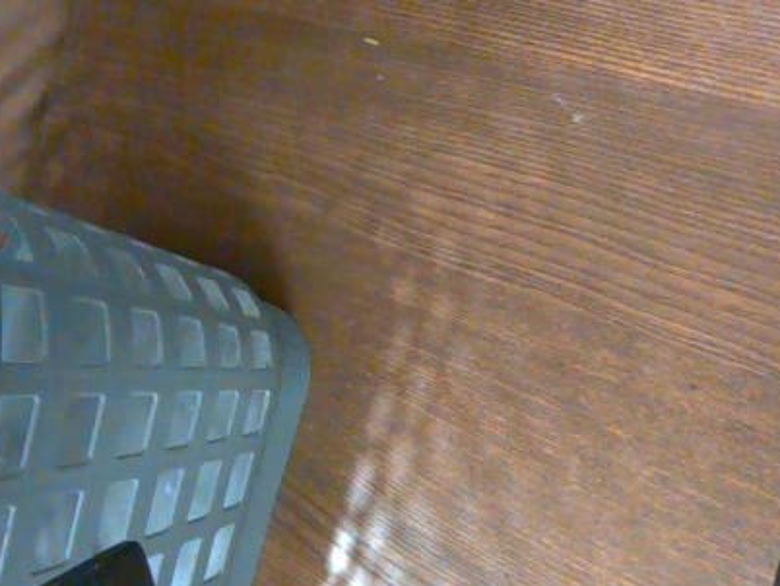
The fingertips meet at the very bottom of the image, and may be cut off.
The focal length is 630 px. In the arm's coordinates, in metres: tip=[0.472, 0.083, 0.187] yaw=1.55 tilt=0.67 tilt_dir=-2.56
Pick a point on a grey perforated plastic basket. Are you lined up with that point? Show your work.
Grey perforated plastic basket: pixel (76, 369)
Going straight down, the gripper lands at: (650, 465)
Offset right in the image: about -0.154 m
Offset up in the image: about 0.034 m
Image right, in the arm's axes = (cos(yaw), sin(yaw)) = (cos(1.55), sin(1.55)) = (0.021, 1.000)
Image up, in the arm's axes = (-sin(yaw), cos(yaw)) = (-1.000, 0.021)
Move = offset right * image right + offset up * image up = -0.154 * (0.021, 1.000) + 0.034 * (-1.000, 0.021) = (-0.037, -0.153) m
New position = tip + move = (0.472, 0.083) + (-0.037, -0.153) = (0.435, -0.070) m
Distance to move = sqrt((-0.037)^2 + (-0.153)^2) = 0.157 m
Lined up (within 0.02 m)? 0.157 >= 0.02, so no
